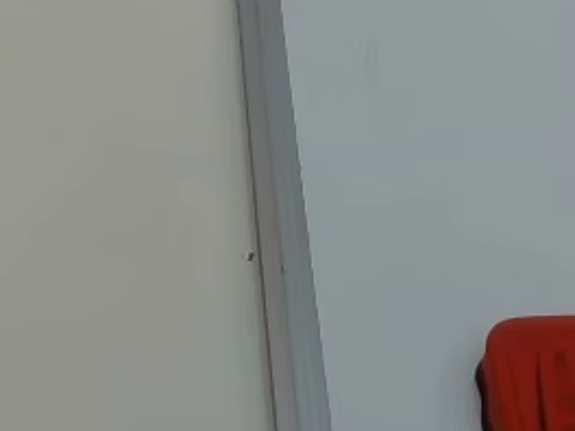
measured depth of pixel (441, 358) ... 42.2 cm
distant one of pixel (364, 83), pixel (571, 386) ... pixel (364, 83)
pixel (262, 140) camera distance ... 48.3 cm
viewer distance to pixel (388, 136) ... 48.9 cm
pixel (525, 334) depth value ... 40.2 cm
